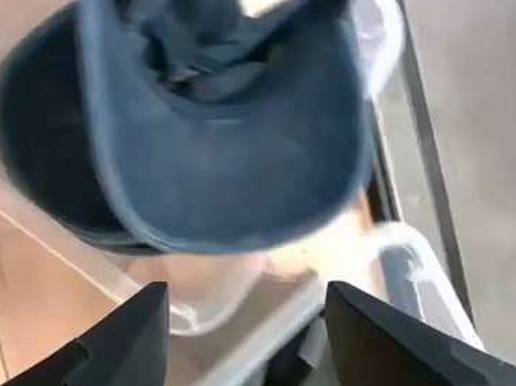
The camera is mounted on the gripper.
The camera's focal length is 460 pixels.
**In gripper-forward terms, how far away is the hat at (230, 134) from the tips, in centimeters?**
15.3

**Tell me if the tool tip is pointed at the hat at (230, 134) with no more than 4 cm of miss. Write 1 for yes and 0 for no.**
1

